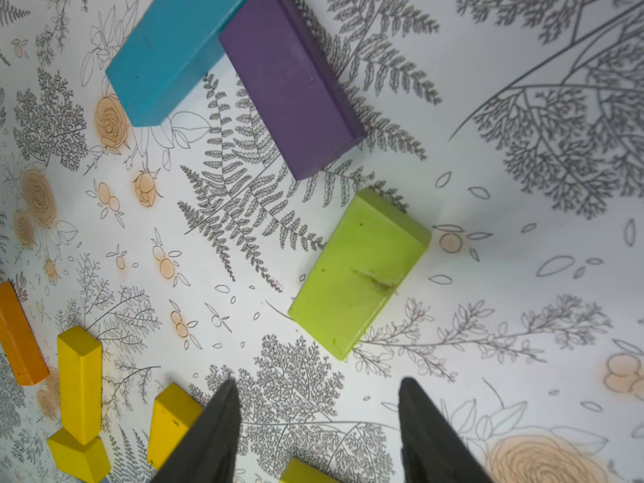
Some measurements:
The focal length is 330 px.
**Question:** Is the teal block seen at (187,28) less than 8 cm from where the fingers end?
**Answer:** no

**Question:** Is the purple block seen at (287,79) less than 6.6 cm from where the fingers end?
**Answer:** no

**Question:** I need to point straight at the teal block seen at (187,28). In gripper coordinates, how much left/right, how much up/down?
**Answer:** left: 5.2 cm, up: 9.0 cm

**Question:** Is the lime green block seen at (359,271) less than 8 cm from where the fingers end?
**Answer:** yes

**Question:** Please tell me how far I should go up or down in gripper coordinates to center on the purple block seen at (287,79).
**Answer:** up: 7.5 cm

